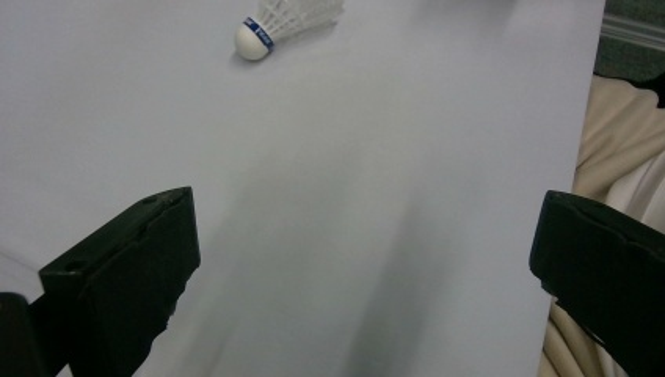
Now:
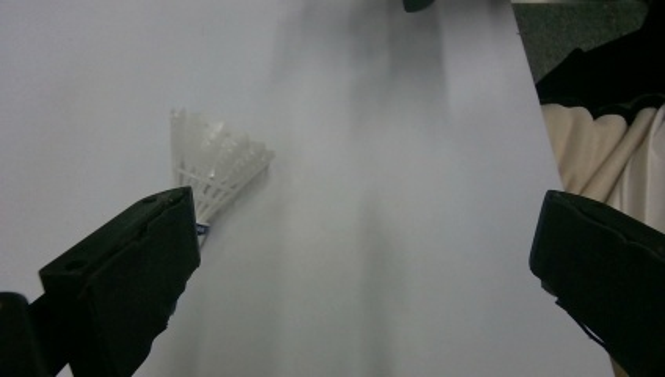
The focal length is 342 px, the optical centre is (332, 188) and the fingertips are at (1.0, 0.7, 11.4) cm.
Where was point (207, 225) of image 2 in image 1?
[273, 42]
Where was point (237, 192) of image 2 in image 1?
[306, 28]
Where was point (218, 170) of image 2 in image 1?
[304, 4]
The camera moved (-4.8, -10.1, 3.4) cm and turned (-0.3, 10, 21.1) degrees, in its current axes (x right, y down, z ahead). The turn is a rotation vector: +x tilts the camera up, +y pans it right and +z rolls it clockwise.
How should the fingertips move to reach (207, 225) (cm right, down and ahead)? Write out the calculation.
Match in image 1: (273, 42)
Lens distortion: small
Without the rotation = (273, 42) rotated by (0.3, -10, -21.1) degrees = (157, 75)
Parallax in y = 75 - 225 = -150 px
Pixels from centre = 75 - 188 = -113 px
Depth = (focal length * move down - pixels from centre * move ahead) / parallax = (342 * (-10.1) - (-113) * 3.4) / (-150) = (-3454.2 - (-384.2)) / (-150) = -3070 / (-150) = 20.5 cm
Right of the camera = (x - centre x) * depth / focal length = (207 - 332) * 20.5 / 342 = -7.5 cm
Down from the camera = (y - centre y) * depth / focal length = (225 - 188) * 20.5 / 342 = 2.2 cm
Offset = (right, down, depth) - fingertips = (-7.5, 2.2, 20.5) - (1.0, 0.7, 11.4) = (-8.5, 1.5, 9.1) cm
Between the fingers? no
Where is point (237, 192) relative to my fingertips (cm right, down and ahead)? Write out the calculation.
Match in image 1: (306, 28)
Lens distortion: small
Without the rotation = (306, 28) rotated by (0.3, -10, -21.1) degrees = (186, 51)
Parallax in y = 51 - 192 = -141 px
Pixels from centre = 51 - 188 = -137 px
Depth = (focal length * move down - pixels from centre * move ahead) / parallax = (342 * (-10.1) - (-137) * 3.4) / (-141) = (-3454.2 - (-465.8)) / (-141) = -2988.4 / (-141) = 21.2 cm
Right of the camera = (x - centre x) * depth / focal length = (237 - 332) * 21.2 / 342 = -5.9 cm
Down from the camera = (y - centre y) * depth / focal length = (192 - 188) * 21.2 / 342 = 0.2 cm
Offset = (right, down, depth) - fingertips = (-5.9, 0.2, 21.2) - (1.0, 0.7, 11.4) = (-6.9, -0.5, 9.8) cm
Between the fingers? no
